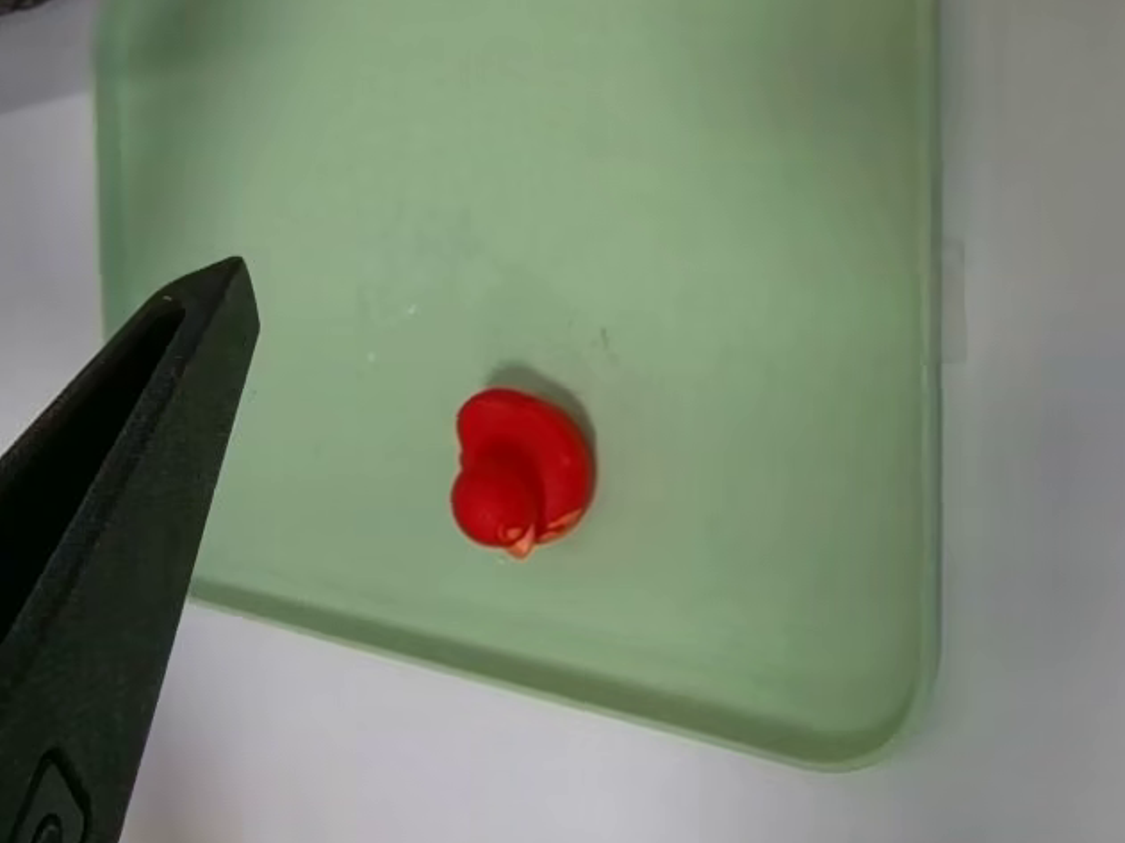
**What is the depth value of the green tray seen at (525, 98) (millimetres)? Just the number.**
370

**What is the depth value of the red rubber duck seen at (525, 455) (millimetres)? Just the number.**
350

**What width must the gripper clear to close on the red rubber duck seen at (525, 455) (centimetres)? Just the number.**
4.0

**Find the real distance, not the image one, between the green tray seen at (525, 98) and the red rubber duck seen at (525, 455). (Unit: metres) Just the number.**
0.114

